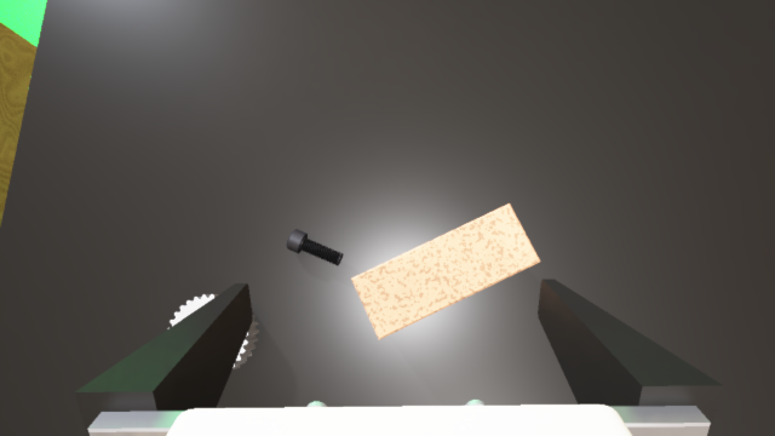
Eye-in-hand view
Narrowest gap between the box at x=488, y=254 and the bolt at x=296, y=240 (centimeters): 1.6 cm
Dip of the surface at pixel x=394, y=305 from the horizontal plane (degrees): 0 degrees
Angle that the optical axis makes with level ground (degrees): 80 degrees
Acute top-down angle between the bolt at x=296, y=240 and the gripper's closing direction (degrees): 24 degrees
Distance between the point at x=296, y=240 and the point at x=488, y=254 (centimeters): 10.8 cm
